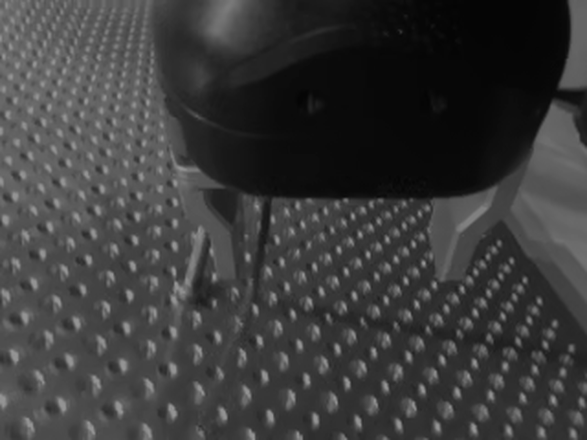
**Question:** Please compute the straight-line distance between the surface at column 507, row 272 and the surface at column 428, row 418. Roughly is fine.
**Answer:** Approximately 17 cm.

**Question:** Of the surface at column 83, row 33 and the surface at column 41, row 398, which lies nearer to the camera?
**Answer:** The surface at column 41, row 398.

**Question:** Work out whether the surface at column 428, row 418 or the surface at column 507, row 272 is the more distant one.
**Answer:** The surface at column 507, row 272.

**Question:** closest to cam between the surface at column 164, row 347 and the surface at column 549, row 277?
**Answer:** The surface at column 164, row 347.

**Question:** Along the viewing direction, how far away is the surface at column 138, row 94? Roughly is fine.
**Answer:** Approximately 42 cm.

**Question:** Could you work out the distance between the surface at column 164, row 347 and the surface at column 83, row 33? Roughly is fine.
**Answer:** Approximately 34 cm.

